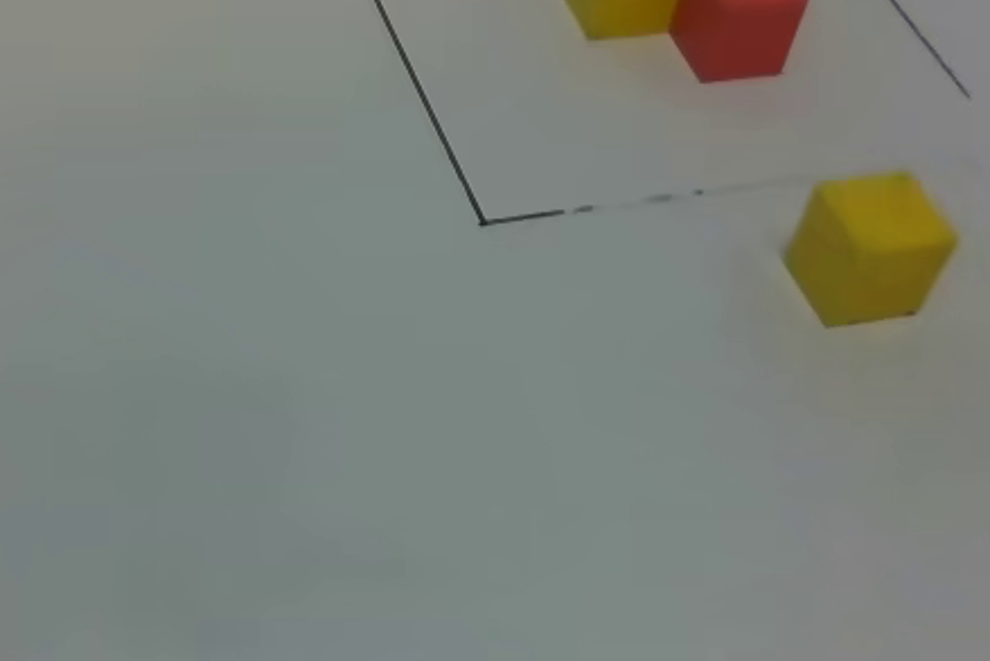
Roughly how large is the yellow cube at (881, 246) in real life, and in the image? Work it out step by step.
Physical size: about 6.2 cm
Edge pixels: (785, 260), (955, 236)
Size in the image = sqrt((955 - 785)^2 + (260 - 236)^2) = 172 px
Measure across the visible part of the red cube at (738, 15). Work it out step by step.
Physical size: about 5.8 cm
Edge pixels: (672, 20), (804, 12)
Size in the image = sqrt((804 - 672)^2 + (20 - 12)^2) = 132 px
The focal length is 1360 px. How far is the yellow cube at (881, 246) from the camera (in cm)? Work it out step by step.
Distance = focal length * physical size / size in the image = 1360 * 6.2 / 172 = 49.0 cm
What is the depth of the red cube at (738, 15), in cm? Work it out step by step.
Distance = focal length * physical size / size in the image = 1360 * 5.8 / 132 = 59.8 cm
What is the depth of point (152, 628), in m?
0.420
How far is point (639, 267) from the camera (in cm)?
53.7
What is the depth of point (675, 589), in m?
0.439
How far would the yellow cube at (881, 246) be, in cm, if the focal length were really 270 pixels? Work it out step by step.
Distance = focal length * physical size / size in the image = 270 * 6.2 / 172 = 9.7 cm
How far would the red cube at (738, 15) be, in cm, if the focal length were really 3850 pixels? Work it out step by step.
Distance = focal length * physical size / size in the image = 3850 * 5.8 / 132 = 169.2 cm
